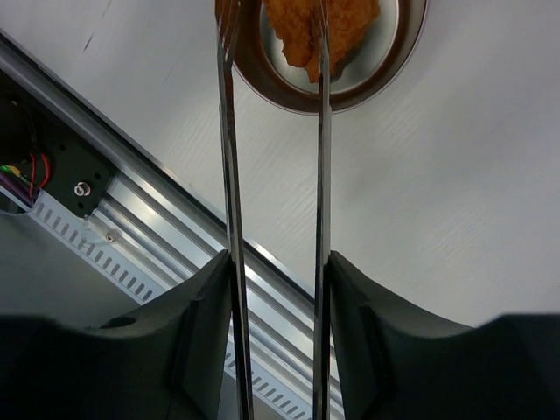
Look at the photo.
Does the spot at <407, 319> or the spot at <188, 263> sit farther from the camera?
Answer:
The spot at <188, 263>
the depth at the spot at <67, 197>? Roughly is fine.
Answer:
33 cm
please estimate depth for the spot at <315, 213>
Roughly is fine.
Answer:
30 cm
